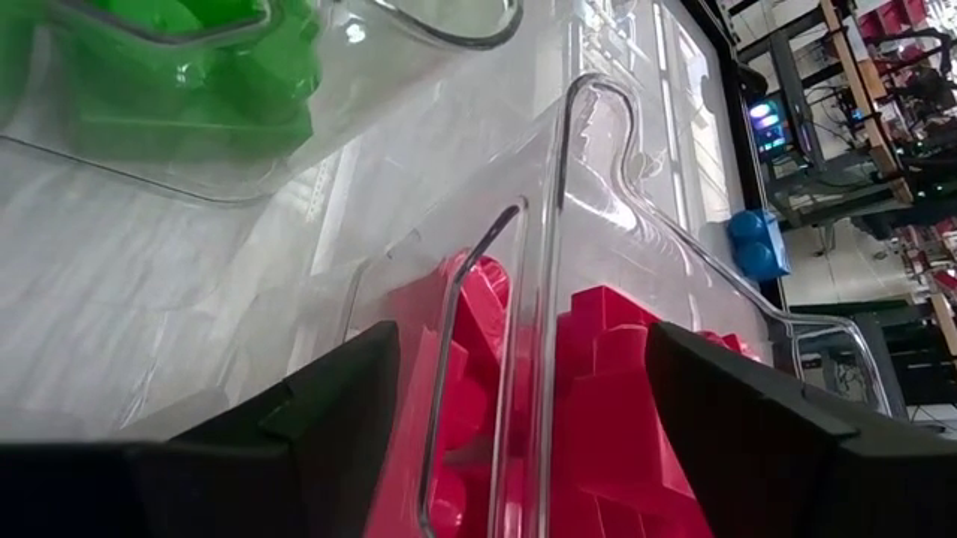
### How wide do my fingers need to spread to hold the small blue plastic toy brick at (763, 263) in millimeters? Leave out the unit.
48

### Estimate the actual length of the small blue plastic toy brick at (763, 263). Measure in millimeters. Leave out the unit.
69

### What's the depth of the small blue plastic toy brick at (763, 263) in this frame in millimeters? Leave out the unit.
462

